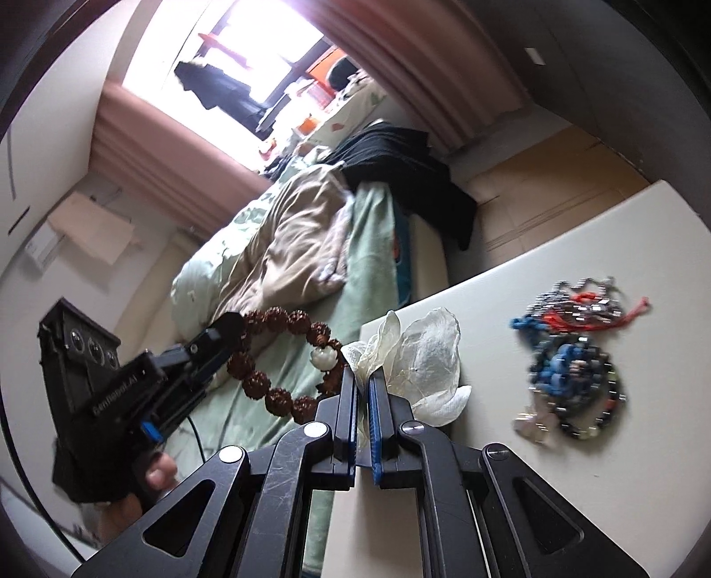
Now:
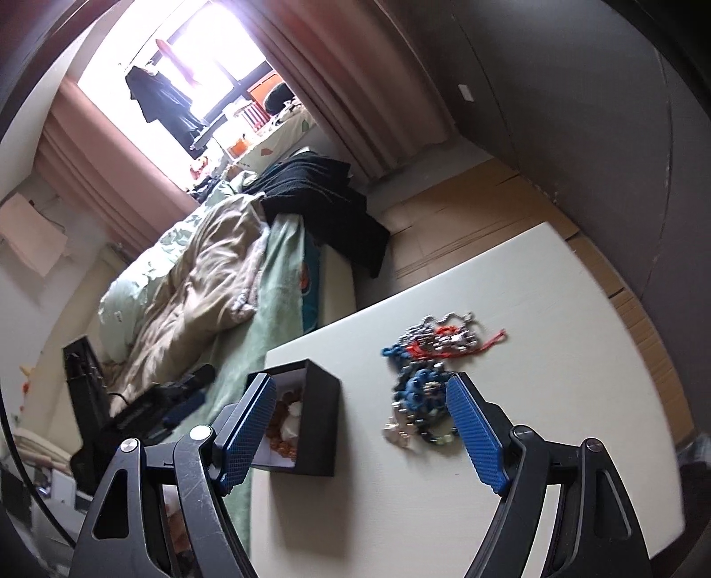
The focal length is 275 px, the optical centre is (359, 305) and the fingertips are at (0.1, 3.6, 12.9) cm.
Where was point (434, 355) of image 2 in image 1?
[576, 326]
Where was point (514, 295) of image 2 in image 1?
[641, 262]
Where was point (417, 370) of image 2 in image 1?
[561, 345]
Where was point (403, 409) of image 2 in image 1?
[543, 395]
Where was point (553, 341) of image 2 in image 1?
[693, 314]
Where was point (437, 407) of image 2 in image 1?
[581, 392]
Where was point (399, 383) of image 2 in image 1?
[536, 361]
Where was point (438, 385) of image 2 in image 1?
[585, 365]
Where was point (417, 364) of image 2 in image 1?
[560, 338]
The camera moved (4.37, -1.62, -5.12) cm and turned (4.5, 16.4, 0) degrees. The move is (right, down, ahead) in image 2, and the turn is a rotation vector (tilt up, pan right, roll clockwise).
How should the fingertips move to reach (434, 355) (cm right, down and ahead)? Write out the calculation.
Same point in image 1: (576, 326)
Lens distortion: too large to triangulate
Depth ≈ 25.0 cm
Right of the camera ≈ 7.0 cm
Down from the camera ≈ 4.7 cm
Offset = (right, down, depth) − fingertips = (7.0, 4.7, 25.0) − (0.1, 3.6, 12.9) = (6.9, 1.1, 12.1) cm
Between the fingers? no
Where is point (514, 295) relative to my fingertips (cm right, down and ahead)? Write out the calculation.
Same point in image 1: (641, 262)
Lens distortion: too large to triangulate
Depth ≈ 24.1 cm
Right of the camera ≈ 15.3 cm
Down from the camera ≈ -1.0 cm
Offset = (right, down, depth) − fingertips = (15.3, -1.0, 24.1) − (0.1, 3.6, 12.9) = (15.2, -4.6, 11.2) cm
Between the fingers? no
